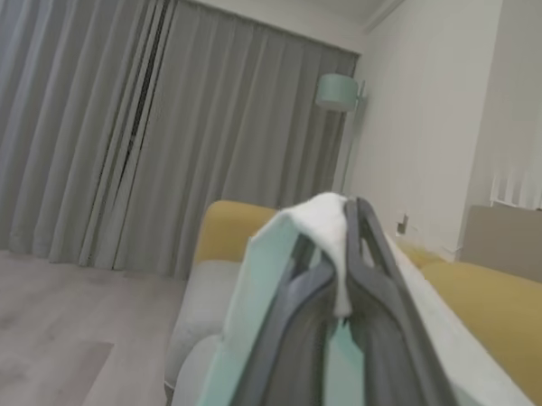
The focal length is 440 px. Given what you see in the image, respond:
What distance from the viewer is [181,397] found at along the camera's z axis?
1.09 meters

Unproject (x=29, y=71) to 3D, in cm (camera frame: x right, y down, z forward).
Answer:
(-162.0, -89.4, 316.0)

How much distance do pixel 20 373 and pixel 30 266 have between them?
1477 millimetres

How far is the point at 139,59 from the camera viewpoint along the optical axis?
3268 millimetres

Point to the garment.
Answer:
(320,229)

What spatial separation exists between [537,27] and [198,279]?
183.4cm

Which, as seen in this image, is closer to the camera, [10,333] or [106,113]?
[10,333]

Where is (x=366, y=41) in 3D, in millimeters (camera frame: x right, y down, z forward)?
(755, -1290, 3389)

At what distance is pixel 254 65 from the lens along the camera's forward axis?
11.138 feet

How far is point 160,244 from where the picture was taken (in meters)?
3.33

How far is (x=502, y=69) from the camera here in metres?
1.66

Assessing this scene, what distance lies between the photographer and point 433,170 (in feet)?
6.42

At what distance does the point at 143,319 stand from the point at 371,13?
104.53 inches

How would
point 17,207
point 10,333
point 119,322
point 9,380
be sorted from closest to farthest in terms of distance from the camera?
1. point 9,380
2. point 10,333
3. point 119,322
4. point 17,207

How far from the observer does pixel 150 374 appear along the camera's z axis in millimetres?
1743

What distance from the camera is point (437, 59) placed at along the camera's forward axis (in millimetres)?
2123

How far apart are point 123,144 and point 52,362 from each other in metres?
1.86

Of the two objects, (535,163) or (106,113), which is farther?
(106,113)
